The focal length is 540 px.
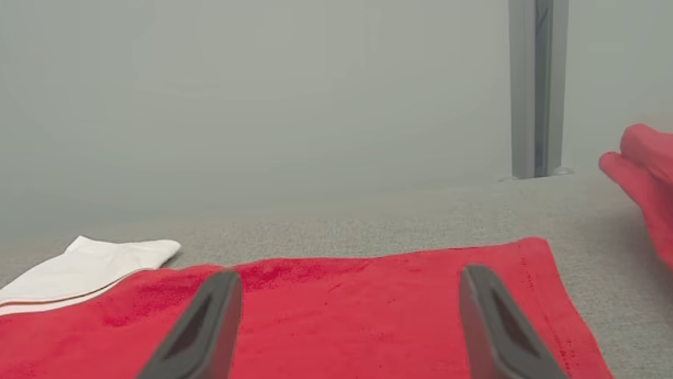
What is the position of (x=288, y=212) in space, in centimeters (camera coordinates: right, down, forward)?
(-4.3, 2.1, 47.8)

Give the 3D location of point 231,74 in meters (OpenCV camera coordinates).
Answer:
(-0.138, -0.148, 0.720)

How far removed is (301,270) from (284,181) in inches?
16.69

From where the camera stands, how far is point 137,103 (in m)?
0.745

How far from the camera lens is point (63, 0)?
2.301 ft

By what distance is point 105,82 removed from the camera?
73.8 centimetres

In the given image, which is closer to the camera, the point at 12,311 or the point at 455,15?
the point at 12,311

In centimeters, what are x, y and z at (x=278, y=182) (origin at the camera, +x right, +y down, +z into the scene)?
(-8.4, -0.8, 77.1)

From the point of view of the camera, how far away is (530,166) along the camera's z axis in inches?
28.72

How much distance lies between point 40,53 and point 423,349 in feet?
2.248

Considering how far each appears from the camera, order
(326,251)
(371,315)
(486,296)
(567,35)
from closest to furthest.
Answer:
(486,296) → (371,315) → (326,251) → (567,35)

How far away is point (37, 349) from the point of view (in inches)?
12.49

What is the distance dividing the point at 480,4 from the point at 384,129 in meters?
0.188

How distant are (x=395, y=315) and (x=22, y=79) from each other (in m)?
0.676

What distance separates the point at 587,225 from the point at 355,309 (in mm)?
174

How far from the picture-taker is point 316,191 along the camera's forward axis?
0.765 meters

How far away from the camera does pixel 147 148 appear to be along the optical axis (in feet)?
2.522

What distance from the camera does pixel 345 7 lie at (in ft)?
2.231

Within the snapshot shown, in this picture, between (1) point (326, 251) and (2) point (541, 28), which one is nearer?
(1) point (326, 251)

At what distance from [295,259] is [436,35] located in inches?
16.86

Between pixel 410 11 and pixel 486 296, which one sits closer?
pixel 486 296

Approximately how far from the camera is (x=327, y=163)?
29.67 inches

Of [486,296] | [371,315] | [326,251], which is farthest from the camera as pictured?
[326,251]
